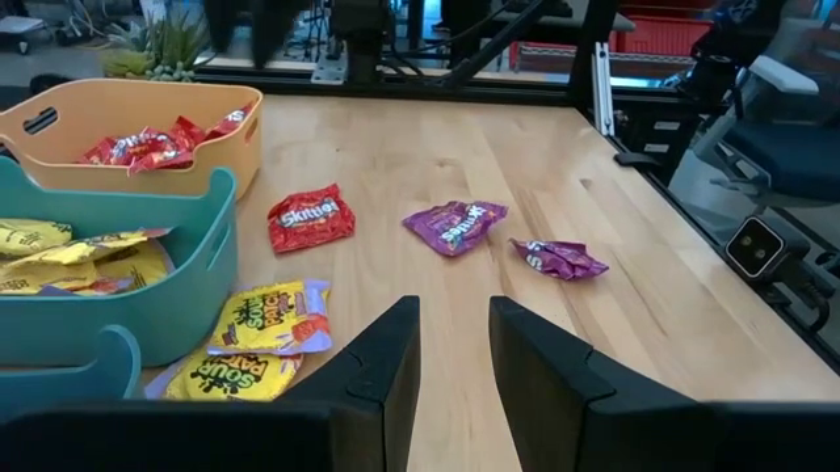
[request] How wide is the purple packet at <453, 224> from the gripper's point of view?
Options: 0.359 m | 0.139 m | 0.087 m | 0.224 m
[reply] 0.087 m
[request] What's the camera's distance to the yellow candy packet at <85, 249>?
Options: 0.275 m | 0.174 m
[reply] 0.275 m
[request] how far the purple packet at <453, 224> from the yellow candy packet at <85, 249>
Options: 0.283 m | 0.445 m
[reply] 0.283 m
